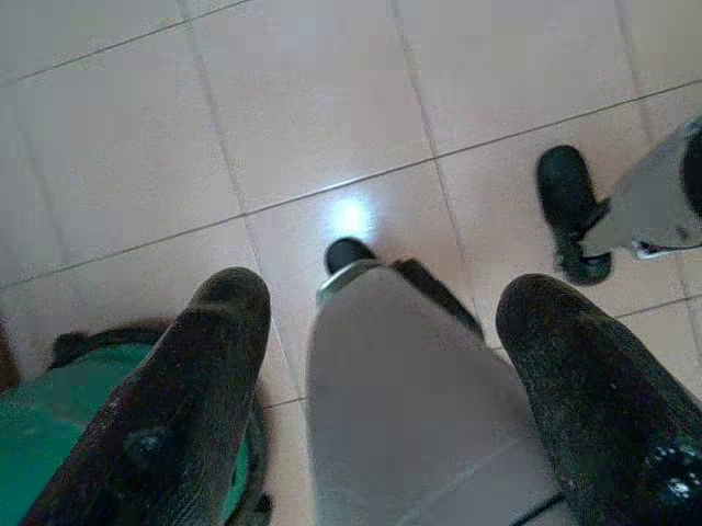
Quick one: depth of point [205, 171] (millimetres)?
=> Approx. 640 millimetres
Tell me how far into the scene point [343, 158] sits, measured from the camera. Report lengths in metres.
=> Approx. 0.625 metres
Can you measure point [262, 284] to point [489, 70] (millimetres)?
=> Approx. 601 millimetres
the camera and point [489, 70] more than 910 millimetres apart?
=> No
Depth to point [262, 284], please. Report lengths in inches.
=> Approx. 4.0 inches
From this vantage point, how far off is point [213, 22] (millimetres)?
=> Approx. 617 millimetres
